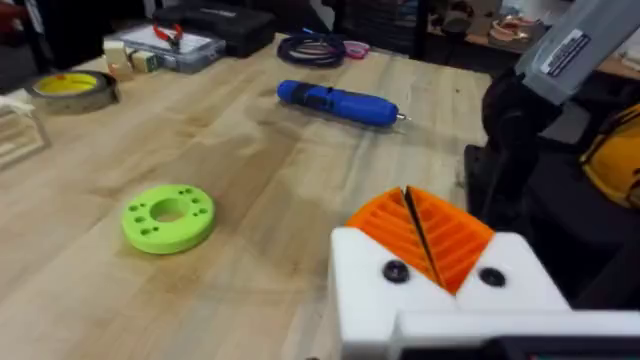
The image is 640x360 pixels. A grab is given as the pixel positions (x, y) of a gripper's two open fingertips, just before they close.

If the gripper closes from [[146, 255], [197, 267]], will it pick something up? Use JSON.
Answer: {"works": false, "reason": "finger_hits_object"}

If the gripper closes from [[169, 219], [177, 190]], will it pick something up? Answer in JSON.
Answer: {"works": true}

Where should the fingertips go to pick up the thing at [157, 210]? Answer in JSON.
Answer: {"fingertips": [[151, 269], [174, 218]]}

